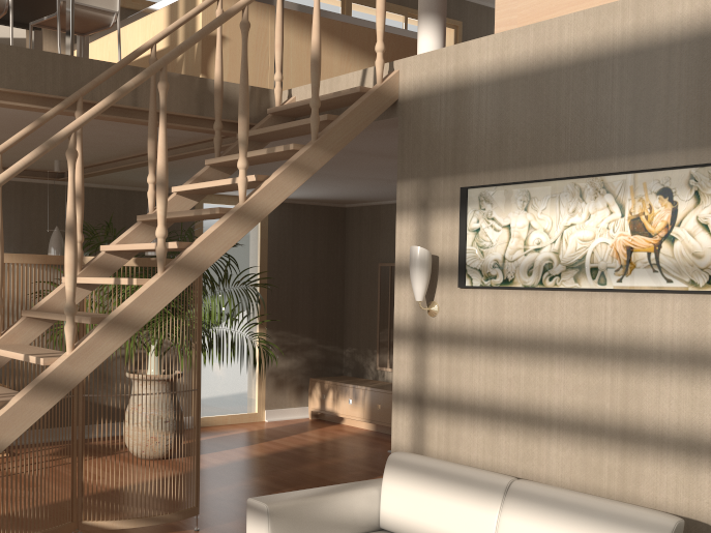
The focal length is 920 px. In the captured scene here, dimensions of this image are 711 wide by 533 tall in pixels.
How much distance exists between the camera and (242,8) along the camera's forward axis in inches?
170

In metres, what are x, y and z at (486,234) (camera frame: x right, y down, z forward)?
(0.62, -0.15, 4.39)

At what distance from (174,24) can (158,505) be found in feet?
10.2

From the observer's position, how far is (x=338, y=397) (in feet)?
31.7

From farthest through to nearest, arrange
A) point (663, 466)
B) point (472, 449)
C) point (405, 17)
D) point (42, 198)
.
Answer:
1. point (405, 17)
2. point (42, 198)
3. point (472, 449)
4. point (663, 466)

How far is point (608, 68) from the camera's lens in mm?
3919

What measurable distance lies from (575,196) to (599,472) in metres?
1.18

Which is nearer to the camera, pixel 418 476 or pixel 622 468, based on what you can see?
pixel 622 468

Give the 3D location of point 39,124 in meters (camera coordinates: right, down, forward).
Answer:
(-1.60, -0.72, 4.62)

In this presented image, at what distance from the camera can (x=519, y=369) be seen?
4228mm

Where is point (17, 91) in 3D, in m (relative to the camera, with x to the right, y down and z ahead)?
(-1.74, -0.90, 4.67)

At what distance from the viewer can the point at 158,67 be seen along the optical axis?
4029mm

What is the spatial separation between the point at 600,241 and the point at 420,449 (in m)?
1.49

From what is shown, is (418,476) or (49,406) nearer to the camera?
(49,406)

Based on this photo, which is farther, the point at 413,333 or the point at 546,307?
the point at 413,333

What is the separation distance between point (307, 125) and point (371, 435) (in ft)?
16.0

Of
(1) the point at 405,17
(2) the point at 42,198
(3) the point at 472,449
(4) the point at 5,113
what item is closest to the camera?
(3) the point at 472,449

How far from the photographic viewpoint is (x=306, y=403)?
10.2m

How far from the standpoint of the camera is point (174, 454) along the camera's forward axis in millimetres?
7804

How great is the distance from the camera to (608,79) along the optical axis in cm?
392

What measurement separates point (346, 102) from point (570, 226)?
5.44 feet

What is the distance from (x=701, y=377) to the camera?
3.55 m

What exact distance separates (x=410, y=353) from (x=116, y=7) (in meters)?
2.97
